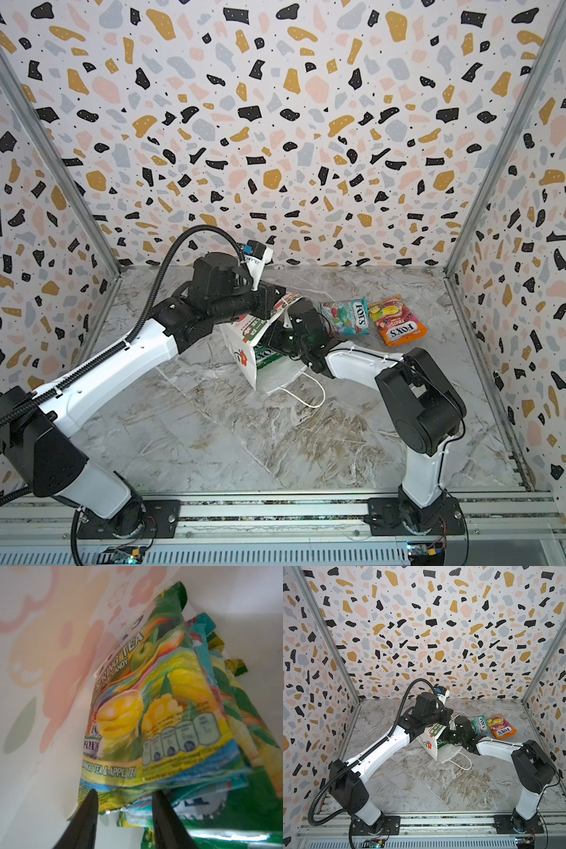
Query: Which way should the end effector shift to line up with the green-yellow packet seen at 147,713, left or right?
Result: right
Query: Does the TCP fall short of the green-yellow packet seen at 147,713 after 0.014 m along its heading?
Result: yes
